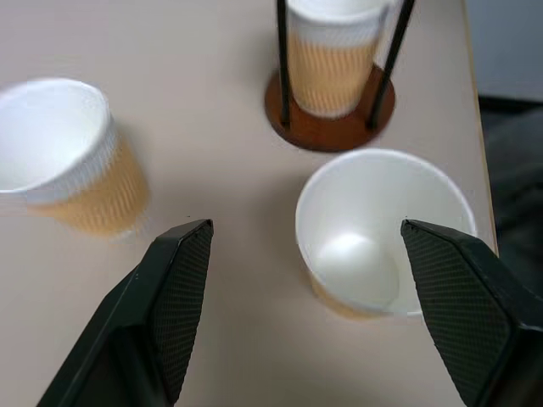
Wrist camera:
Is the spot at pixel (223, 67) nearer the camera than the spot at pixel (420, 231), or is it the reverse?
The spot at pixel (420, 231)

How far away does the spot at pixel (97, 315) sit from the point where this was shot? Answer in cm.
6.3 cm

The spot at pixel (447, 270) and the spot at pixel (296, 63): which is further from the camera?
The spot at pixel (296, 63)

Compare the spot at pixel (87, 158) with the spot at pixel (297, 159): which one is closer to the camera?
The spot at pixel (87, 158)

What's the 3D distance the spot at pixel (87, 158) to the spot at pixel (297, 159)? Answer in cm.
14.2 cm

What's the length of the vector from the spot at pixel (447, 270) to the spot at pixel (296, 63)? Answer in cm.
18.3 cm

